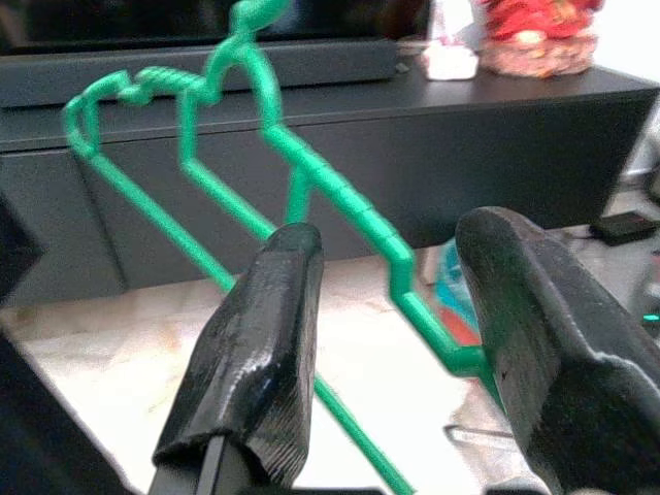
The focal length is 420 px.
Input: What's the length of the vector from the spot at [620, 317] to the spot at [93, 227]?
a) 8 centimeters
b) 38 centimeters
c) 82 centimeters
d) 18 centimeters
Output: c
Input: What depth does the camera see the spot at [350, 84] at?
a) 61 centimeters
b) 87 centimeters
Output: b
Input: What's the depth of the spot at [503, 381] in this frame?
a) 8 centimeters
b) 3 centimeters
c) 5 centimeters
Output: a
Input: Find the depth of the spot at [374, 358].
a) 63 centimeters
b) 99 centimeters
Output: b
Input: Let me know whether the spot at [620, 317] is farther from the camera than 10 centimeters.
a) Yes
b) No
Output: b
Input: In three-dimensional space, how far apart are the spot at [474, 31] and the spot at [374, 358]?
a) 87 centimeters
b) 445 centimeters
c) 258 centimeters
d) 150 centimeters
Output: a
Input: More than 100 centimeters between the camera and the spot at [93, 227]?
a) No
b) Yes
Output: a
